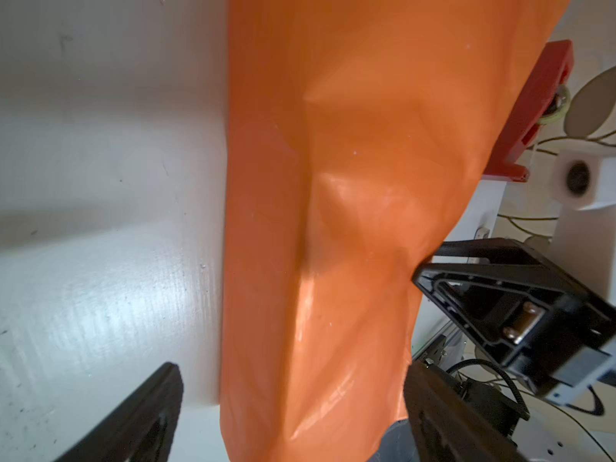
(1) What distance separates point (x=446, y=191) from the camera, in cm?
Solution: About 14cm.
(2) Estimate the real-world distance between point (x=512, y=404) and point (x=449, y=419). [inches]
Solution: About 18in.
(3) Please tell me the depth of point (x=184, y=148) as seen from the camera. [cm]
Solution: About 13cm.
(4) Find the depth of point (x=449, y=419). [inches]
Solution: About 3in.
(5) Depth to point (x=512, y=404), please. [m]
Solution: About 0.40m.
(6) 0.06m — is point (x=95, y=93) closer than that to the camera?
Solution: No.
